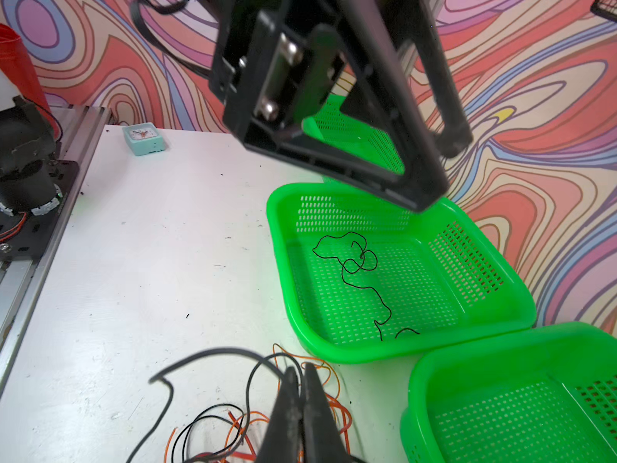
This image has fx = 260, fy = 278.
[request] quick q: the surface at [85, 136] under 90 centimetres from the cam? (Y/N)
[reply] Y.
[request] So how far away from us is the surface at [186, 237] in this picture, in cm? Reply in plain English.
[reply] The estimated depth of the surface at [186, 237] from the camera is 41.6 centimetres.
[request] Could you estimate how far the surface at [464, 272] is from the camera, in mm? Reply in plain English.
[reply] In camera coordinates, the surface at [464, 272] has a depth of 477 millimetres.
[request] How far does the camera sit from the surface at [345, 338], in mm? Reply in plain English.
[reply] The estimated depth of the surface at [345, 338] from the camera is 375 millimetres.
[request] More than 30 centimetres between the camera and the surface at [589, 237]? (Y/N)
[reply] Y.
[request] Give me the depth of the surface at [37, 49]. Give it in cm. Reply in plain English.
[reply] The estimated depth of the surface at [37, 49] from the camera is 48.2 centimetres.
